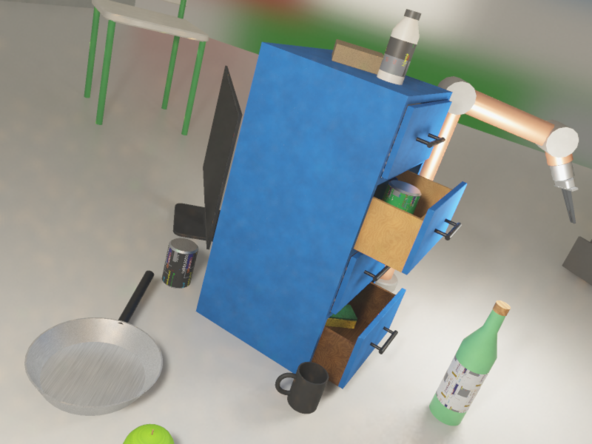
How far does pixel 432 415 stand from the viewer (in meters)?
1.14

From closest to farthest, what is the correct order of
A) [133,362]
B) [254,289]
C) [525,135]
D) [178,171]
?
[133,362] < [254,289] < [525,135] < [178,171]

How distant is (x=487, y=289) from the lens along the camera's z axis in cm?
181.9

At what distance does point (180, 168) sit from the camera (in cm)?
202.6

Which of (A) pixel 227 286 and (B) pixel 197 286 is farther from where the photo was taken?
(B) pixel 197 286

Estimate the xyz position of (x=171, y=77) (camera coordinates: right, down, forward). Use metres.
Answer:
(-0.636, -0.737, 2.625)

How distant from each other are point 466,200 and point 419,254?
1885mm

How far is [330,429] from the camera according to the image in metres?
1.02

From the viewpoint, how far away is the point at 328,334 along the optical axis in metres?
1.10

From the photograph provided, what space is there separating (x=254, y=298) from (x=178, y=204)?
0.68 metres

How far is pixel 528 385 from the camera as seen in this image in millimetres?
1355

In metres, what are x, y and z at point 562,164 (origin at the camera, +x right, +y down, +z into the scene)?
(0.752, -0.162, 1.451)

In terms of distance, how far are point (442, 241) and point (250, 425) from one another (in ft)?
4.48

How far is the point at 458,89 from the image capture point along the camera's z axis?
1333mm

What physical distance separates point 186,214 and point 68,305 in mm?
592

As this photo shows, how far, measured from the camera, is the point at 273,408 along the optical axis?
3.380 feet

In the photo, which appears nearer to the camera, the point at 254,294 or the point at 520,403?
the point at 254,294
